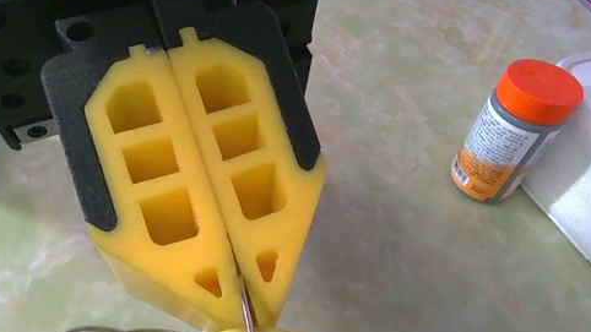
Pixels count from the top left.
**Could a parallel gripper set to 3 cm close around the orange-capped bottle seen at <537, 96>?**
no

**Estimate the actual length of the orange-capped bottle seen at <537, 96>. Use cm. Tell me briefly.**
I make the orange-capped bottle seen at <537, 96> about 11.3 cm.

